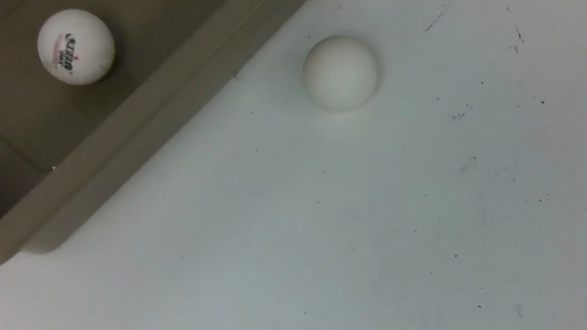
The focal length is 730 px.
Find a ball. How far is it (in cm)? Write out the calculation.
Position in the image: (74, 39)
Edge pixels: (37, 47), (114, 47)
Size in the image = 114 − 37 = 77 px
Physical size ≈ 4.0 cm
Distance = focal length × physical size ÷ size in the image = 730 × 4.0 ÷ 77 = 37.9 cm
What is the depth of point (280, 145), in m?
0.410
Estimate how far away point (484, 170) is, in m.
0.400
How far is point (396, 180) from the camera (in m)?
0.400
